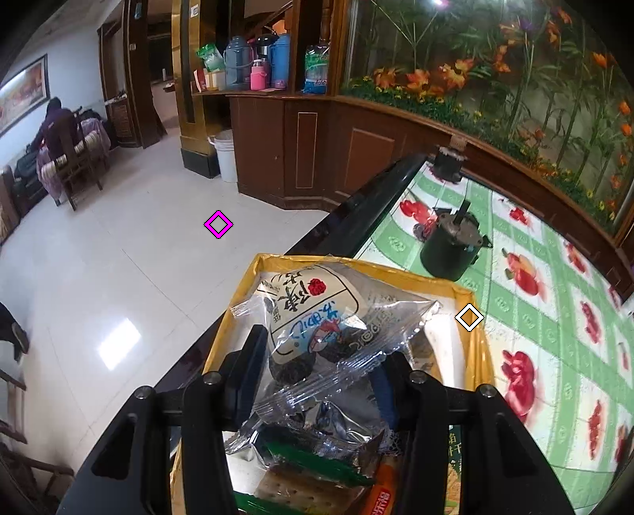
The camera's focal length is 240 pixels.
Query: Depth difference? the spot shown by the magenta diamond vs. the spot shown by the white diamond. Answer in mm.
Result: 1260 mm
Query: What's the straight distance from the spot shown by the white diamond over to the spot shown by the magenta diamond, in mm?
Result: 1493 mm
